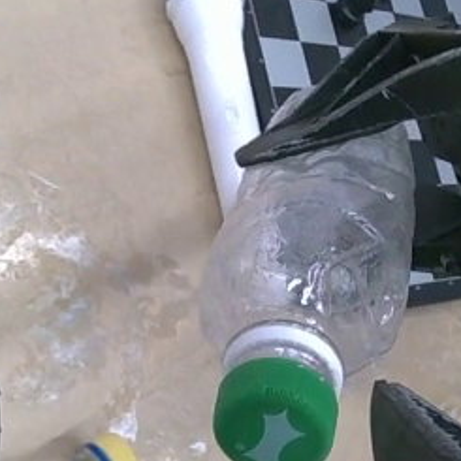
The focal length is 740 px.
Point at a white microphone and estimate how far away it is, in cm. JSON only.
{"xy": [204, 8], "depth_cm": 44.1}
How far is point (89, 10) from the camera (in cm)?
44.2
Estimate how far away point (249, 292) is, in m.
0.203
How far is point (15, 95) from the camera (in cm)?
40.2
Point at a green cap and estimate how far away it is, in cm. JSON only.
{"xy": [275, 407], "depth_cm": 17.2}
